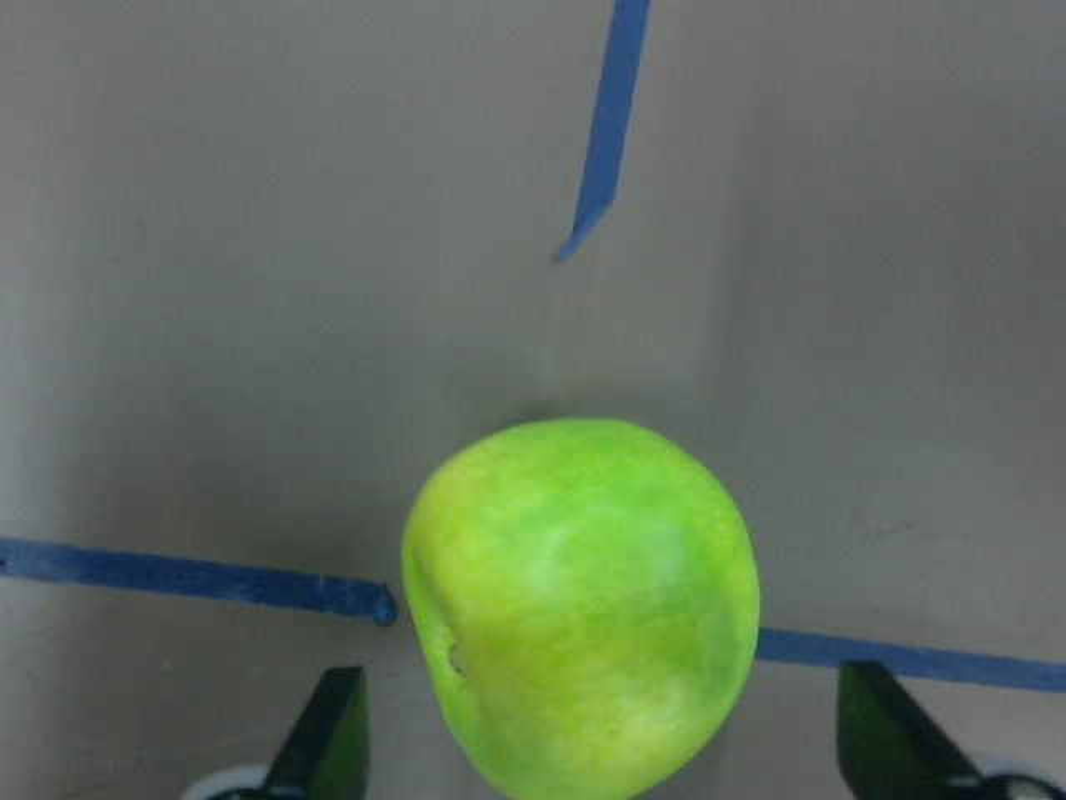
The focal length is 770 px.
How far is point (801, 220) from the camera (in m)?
0.22
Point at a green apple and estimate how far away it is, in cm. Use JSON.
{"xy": [583, 582], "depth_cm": 15.1}
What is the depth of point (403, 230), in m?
0.20
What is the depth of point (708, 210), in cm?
21.7
